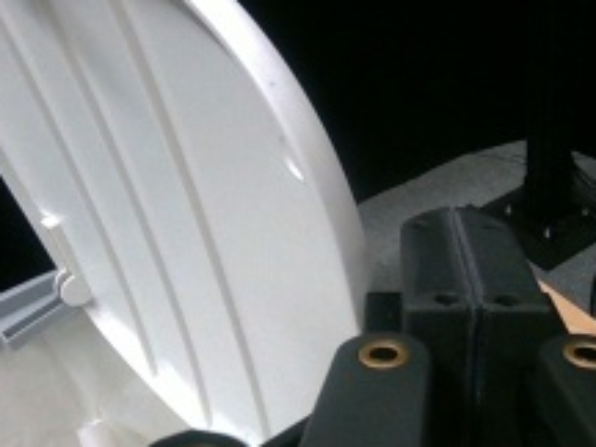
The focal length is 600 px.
### is the surface at (103,277) behind the surface at (564,213) depth-wise
A: Yes B: No
B: No

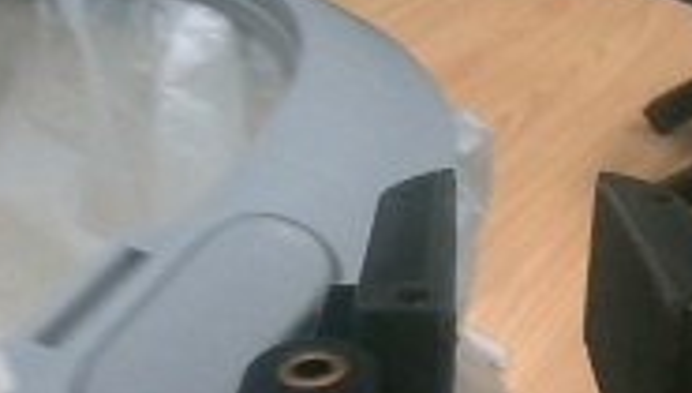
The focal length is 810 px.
### is the surface at (660,334) behind the surface at (1,275) depth-wise
A: No B: Yes
A: No

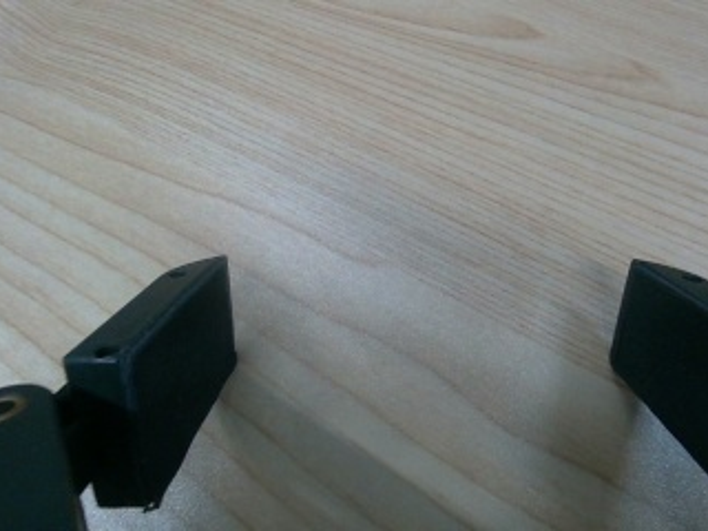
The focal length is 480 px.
### is the surface at (240,403) behind the surface at (636,45) depth-wise
A: No B: Yes
A: No

